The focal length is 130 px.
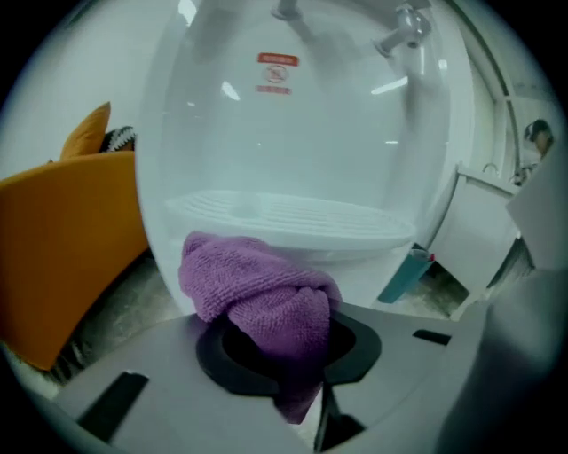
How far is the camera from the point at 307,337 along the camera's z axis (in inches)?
2.38

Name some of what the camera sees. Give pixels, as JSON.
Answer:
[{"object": "bunched purple terry cloth", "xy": [258, 288]}, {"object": "ribbed white drip tray", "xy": [293, 221]}, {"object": "tall white plastic water dispenser", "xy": [302, 134]}, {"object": "orange upholstered chair", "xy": [62, 240]}]
